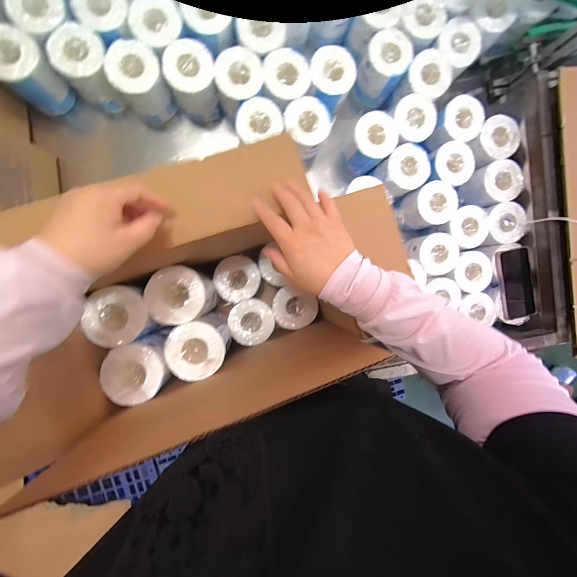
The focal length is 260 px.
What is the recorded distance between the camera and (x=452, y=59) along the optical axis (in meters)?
0.565

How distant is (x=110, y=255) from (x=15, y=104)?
63.2 cm

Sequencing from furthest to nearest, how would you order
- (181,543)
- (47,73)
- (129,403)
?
(47,73)
(129,403)
(181,543)

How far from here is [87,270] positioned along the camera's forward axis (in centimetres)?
22.8

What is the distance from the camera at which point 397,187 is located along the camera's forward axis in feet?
1.900

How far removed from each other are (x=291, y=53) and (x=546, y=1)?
0.562 m

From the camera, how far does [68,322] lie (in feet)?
0.769

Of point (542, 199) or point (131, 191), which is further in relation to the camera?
point (542, 199)

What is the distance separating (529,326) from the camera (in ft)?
2.128

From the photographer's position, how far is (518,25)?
1.922 ft

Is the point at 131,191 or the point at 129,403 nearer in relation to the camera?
the point at 131,191

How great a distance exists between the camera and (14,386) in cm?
21.2

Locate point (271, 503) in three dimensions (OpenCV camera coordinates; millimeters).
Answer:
(-11, 142, 170)

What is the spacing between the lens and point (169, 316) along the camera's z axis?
0.439 metres

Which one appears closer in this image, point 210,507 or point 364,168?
point 210,507

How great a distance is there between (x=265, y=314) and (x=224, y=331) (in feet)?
0.310

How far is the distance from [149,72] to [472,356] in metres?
0.714

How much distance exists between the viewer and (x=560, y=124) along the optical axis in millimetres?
548

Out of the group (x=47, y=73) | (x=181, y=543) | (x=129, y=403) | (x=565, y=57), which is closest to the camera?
(x=181, y=543)

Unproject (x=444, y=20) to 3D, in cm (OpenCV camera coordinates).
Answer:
(34.1, -58.6, 56.3)

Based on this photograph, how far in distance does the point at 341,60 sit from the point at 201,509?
740 mm

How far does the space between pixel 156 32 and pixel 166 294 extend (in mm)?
517

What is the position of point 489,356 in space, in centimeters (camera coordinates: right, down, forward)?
(21.2, 7.2, 27.2)
